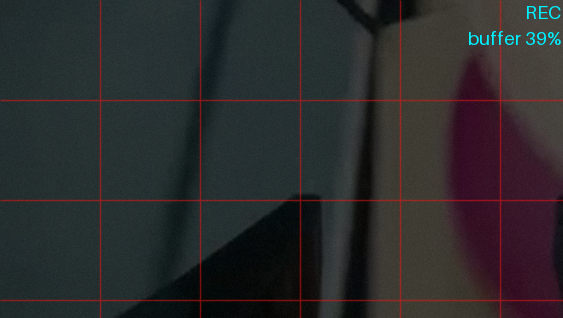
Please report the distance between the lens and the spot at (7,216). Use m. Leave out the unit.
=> 2.14
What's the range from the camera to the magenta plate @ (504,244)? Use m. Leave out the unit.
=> 0.28
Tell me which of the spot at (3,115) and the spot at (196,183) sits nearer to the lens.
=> spot at (196,183)
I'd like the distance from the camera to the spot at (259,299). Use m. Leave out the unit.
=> 0.07
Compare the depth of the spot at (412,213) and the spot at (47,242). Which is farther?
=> spot at (47,242)
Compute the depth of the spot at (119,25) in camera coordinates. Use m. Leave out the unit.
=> 2.16
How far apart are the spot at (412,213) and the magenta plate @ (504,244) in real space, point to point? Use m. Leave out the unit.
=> 0.06
